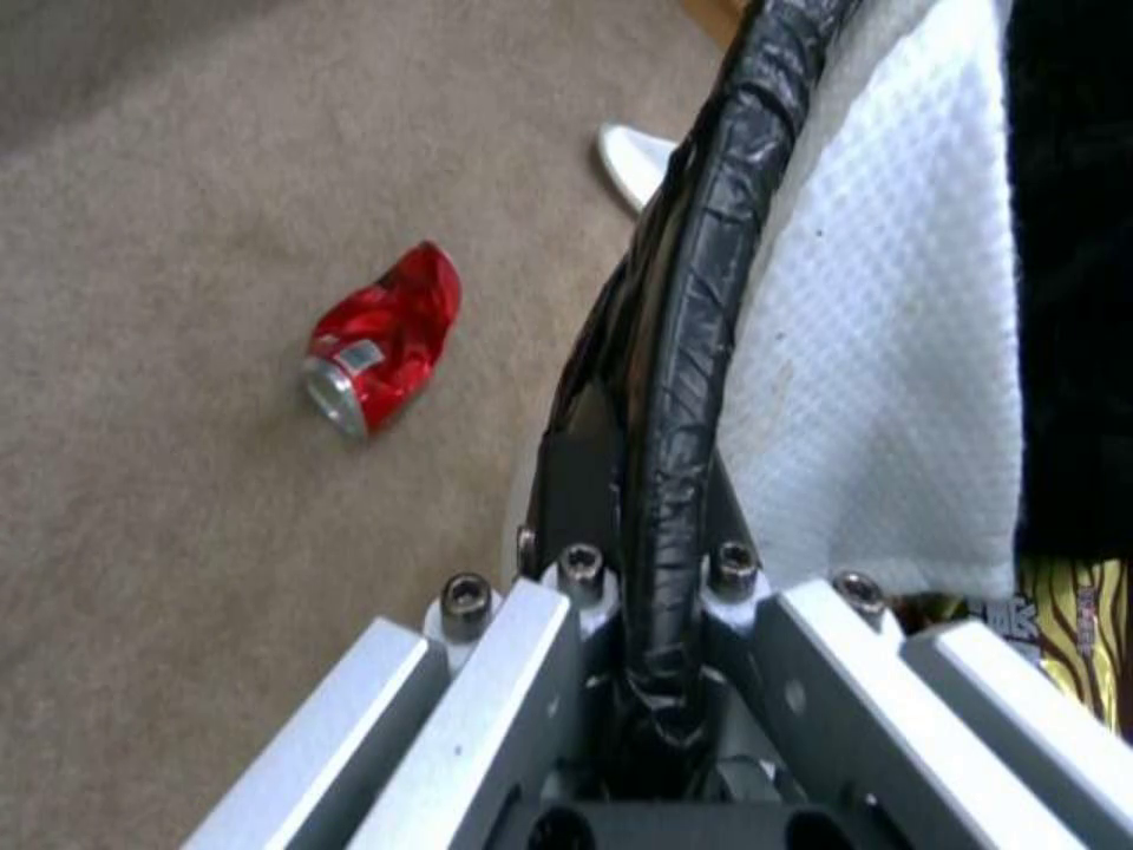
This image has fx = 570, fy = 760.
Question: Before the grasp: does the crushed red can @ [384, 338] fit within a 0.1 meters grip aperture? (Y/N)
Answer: Y

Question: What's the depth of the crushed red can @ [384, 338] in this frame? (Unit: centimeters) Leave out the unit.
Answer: 40.4

